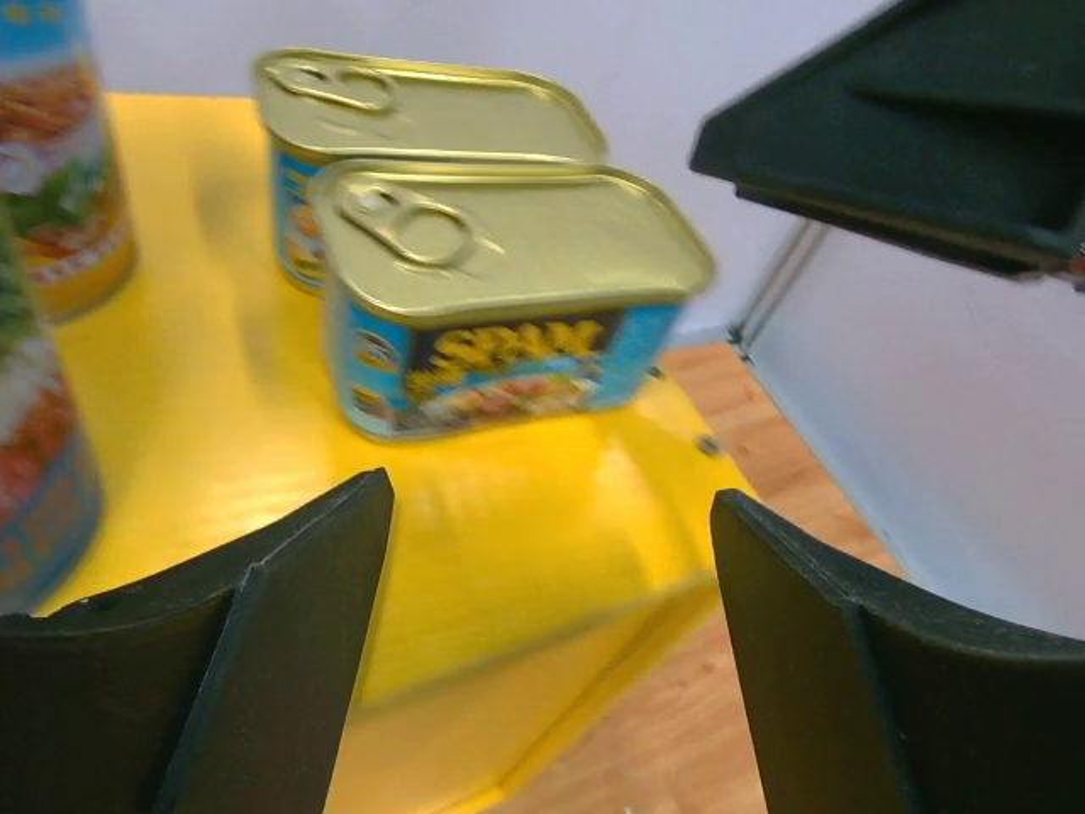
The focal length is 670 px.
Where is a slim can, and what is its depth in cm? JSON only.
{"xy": [61, 185], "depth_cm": 15.0}
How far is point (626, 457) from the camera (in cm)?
19.4
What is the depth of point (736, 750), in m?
0.500
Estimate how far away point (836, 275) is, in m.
0.752
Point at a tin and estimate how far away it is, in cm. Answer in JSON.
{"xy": [499, 292], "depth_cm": 14.9}
